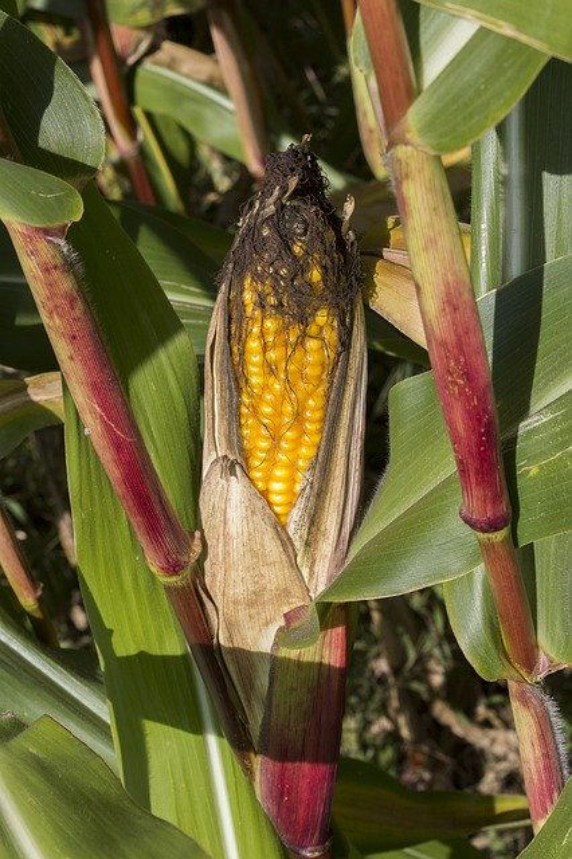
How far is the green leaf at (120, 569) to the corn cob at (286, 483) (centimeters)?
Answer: 9.2
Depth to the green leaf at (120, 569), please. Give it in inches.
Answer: 28.7
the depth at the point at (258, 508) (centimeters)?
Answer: 68.1
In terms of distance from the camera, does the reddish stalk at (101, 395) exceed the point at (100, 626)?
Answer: No
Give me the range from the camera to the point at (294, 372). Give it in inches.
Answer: 26.5
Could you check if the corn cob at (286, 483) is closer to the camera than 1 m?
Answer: Yes
